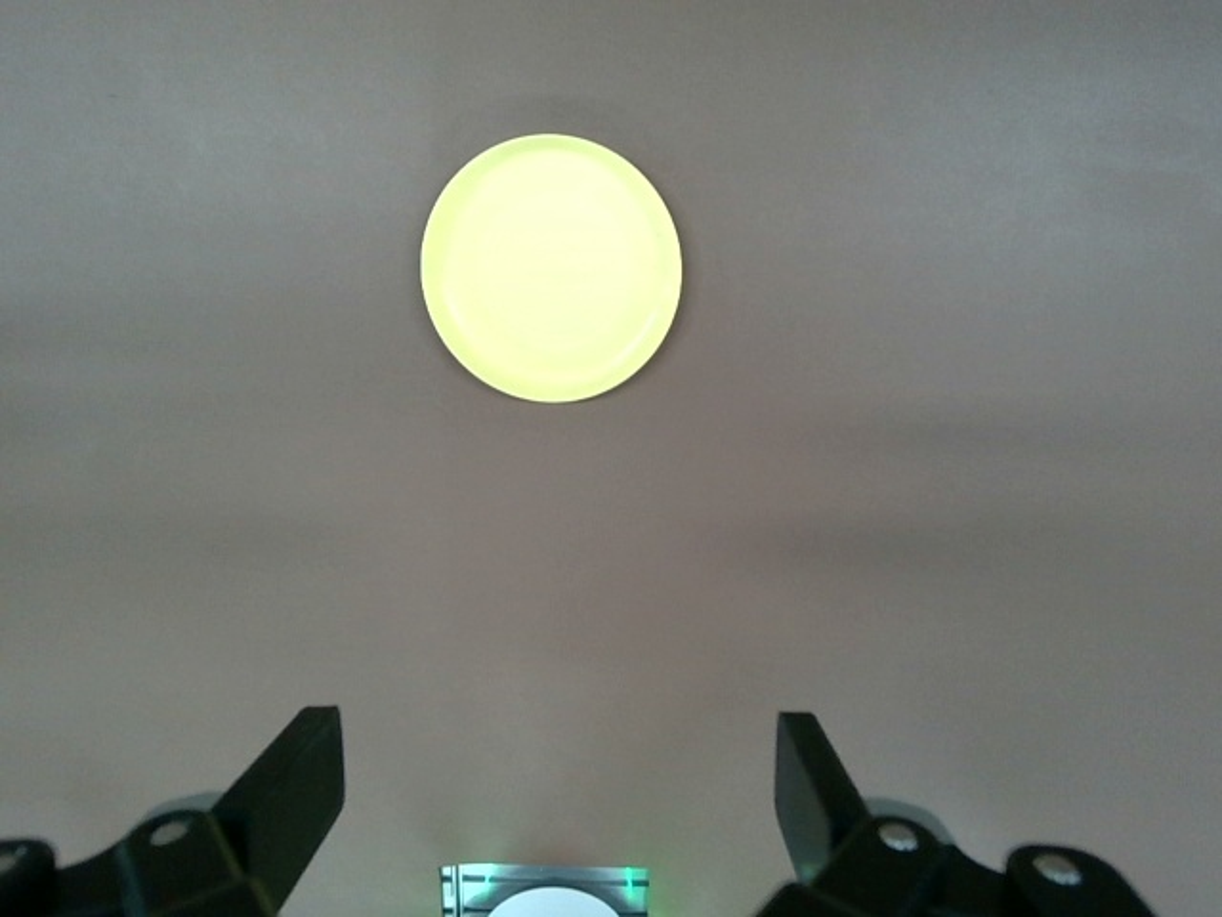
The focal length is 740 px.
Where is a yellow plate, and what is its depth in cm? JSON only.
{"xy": [548, 253], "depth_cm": 53.6}
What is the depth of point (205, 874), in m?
0.098
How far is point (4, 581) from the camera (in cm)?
61.0
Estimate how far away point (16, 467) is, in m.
0.583
